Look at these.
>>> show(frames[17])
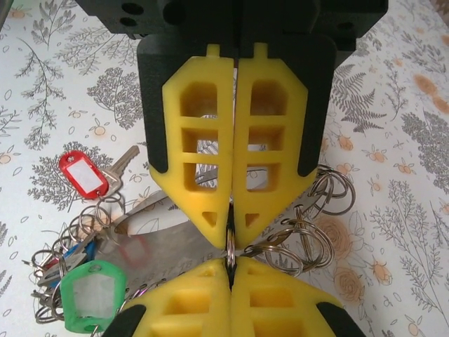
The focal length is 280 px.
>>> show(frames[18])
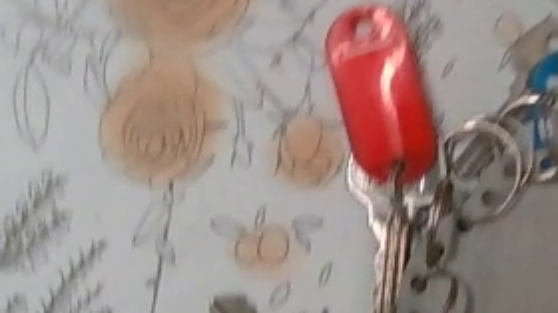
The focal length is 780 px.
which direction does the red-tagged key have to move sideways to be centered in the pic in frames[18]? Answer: left
